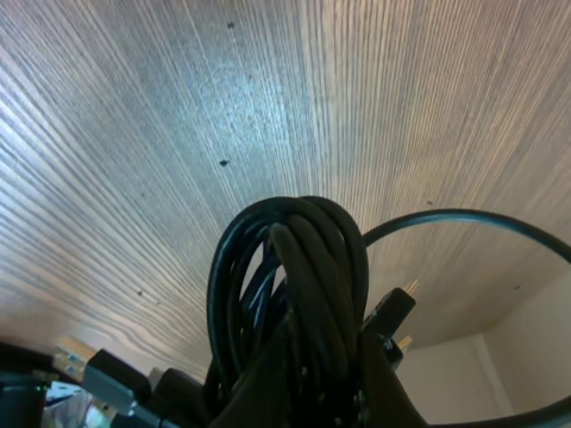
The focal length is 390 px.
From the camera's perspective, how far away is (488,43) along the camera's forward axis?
19.4cm

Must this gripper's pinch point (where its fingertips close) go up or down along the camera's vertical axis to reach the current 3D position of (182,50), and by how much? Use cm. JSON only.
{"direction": "up", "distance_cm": 10.7}

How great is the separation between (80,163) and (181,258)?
132 millimetres

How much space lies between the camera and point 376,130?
0.238 metres

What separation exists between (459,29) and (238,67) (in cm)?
11.2

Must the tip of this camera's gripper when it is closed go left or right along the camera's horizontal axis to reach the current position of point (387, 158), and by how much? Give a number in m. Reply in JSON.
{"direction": "right", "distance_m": 0.063}

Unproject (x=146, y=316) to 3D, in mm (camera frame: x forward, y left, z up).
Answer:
(437, 150, -112)

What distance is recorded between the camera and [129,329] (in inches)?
18.08

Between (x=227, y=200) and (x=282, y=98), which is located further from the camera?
(x=227, y=200)

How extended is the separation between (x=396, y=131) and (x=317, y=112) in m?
0.058

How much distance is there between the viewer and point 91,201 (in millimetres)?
256

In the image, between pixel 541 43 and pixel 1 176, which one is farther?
pixel 1 176

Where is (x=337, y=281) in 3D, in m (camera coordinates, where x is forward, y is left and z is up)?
(0.089, -0.012, -0.016)

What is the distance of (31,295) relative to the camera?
1.153ft

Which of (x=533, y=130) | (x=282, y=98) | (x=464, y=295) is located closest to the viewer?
(x=282, y=98)

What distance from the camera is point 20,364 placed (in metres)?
0.447

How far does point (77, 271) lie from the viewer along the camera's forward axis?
1.077 ft

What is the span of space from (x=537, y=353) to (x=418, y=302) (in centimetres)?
33.8

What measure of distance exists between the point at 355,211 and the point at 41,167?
215mm

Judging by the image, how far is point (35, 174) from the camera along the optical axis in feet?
0.748

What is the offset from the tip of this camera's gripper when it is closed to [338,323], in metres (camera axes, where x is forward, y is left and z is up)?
(-0.012, -0.003, 0.010)

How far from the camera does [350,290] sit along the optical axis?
9.3cm

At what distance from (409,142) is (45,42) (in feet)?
0.660

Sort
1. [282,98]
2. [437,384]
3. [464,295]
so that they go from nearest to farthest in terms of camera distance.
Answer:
1. [282,98]
2. [464,295]
3. [437,384]

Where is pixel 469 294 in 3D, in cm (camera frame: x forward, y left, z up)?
(58.7, -29.3, -12.8)

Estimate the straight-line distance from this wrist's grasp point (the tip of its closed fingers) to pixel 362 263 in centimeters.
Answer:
2.5
